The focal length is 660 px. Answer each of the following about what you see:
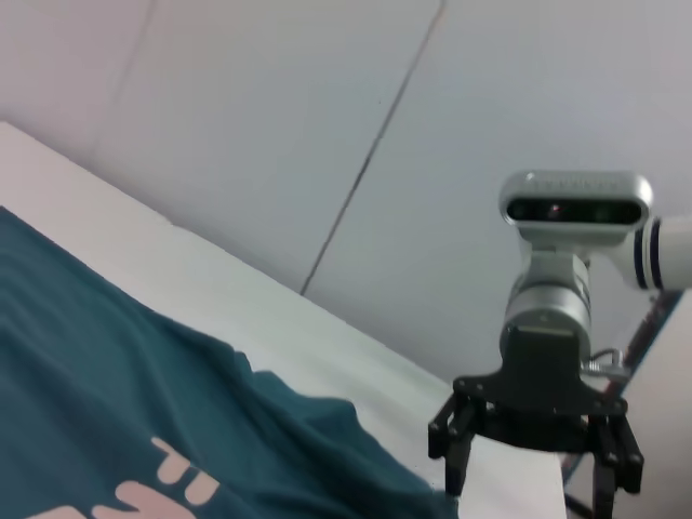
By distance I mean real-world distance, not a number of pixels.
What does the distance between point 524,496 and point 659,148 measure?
0.452 m

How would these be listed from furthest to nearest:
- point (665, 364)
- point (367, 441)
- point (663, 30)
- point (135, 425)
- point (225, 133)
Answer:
point (665, 364) > point (225, 133) > point (663, 30) > point (367, 441) > point (135, 425)

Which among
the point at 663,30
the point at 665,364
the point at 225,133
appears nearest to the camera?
the point at 663,30

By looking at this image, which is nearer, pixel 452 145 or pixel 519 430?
pixel 519 430

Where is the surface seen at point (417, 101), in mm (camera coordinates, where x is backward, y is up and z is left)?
(-867, 214, -103)

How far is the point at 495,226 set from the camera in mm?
856

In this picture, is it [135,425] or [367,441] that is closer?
[135,425]

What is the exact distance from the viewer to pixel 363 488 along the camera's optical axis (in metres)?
0.436

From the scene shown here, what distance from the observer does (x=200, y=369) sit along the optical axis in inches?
20.53

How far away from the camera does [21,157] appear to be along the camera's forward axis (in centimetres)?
86.2

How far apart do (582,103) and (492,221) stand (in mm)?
179

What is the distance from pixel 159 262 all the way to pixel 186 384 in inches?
11.13

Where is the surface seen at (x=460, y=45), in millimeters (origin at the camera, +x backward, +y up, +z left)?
(-848, 279, -155)

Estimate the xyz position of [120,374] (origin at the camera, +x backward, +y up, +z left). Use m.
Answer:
(-0.456, -0.076, 0.150)

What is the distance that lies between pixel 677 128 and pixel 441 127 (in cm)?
27.9

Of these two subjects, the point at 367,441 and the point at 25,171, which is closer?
the point at 367,441

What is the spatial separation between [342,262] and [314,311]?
9.3 centimetres

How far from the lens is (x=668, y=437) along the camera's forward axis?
2.142 metres

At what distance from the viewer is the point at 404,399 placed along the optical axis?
716 millimetres

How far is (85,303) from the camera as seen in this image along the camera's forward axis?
0.538 m

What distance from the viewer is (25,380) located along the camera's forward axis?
0.397 metres

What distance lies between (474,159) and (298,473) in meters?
0.536

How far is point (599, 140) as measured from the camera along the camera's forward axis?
81.8 cm
